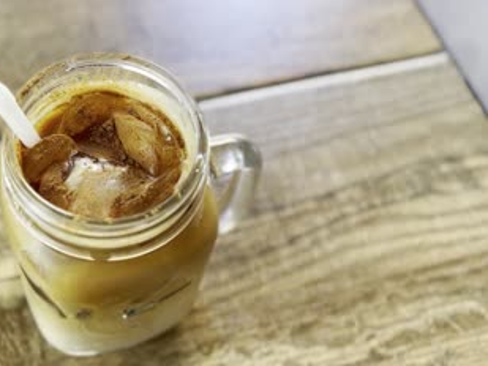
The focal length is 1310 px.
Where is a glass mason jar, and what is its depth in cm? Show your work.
Position in the image: (127, 250)
Endpoints: (86, 354), (161, 70)
Span in the image = sqrt((161 - 86)^2 + (354 - 70)^2) = 294 px
Actual span: about 10.9 cm
Distance from the camera = focal length * actual span / span in the image = 1310 * 10.9 / 294 = 48.6 cm
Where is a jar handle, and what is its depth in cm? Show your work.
Position in the image: (234, 177)
Endpoints: (229, 231), (234, 134)
Span in the image = sqrt((234 - 229)^2 + (231 - 134)^2) = 97 px
Actual span: about 3.9 cm
Distance from the camera = focal length * actual span / span in the image = 1310 * 3.9 / 97 = 52.7 cm
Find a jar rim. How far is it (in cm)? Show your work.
Position in the image: (109, 224)
Endpoints: (70, 240), (157, 65)
Span in the image = sqrt((157 - 70)^2 + (240 - 65)^2) = 195 px
Actual span: about 6.8 cm
Distance from the camera = focal length * actual span / span in the image = 1310 * 6.8 / 195 = 45.7 cm
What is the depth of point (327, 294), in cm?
54.8
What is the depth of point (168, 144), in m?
0.486
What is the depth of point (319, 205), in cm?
57.2
